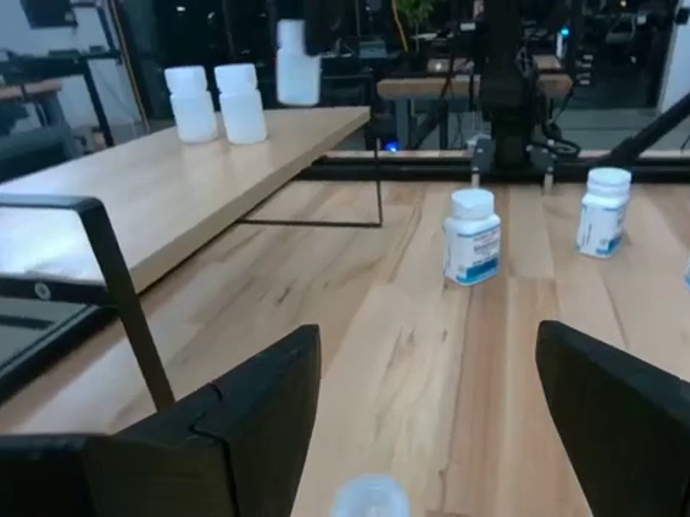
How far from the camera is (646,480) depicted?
6.4 cm

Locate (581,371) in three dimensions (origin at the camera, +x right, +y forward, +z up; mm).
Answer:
(44, 82, -21)

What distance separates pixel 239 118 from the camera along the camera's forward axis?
0.393m

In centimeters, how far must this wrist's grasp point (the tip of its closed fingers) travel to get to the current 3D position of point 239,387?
4.9

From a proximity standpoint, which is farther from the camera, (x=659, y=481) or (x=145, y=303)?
(x=145, y=303)

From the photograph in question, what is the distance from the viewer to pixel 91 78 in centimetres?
346.7

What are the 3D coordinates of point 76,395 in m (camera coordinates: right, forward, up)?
(-0.198, 0.361, -0.102)

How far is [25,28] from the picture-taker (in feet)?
10.679

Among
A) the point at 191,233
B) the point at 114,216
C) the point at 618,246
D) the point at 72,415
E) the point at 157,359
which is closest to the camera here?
the point at 157,359

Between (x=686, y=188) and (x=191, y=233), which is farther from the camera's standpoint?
(x=686, y=188)

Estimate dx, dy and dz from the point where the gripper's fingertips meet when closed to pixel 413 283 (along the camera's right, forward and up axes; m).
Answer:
(0.048, 0.348, -0.005)

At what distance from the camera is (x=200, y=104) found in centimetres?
40.9

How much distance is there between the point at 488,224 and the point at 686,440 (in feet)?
1.252

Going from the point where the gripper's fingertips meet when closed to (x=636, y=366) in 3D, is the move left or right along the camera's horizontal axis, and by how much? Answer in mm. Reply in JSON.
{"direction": "right", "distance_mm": 30}

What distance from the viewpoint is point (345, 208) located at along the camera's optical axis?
2.174 feet

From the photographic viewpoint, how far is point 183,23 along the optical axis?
11.597 ft

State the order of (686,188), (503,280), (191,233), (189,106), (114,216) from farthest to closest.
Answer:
1. (686,188)
2. (503,280)
3. (189,106)
4. (114,216)
5. (191,233)

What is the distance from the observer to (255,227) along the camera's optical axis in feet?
2.082

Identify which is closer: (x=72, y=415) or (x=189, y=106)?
(x=72, y=415)

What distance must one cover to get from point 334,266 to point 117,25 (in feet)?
12.452

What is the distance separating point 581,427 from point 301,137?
1.202ft

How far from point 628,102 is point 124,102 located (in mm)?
3839

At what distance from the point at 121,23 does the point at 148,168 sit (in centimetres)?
384.7

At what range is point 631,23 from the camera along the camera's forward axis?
1.863m

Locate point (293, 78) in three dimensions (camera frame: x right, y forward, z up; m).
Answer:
(-0.040, 0.379, 0.144)

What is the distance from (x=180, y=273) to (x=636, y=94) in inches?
154.78

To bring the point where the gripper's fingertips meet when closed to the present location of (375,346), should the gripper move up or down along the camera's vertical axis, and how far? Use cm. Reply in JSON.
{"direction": "down", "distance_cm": 5.1}
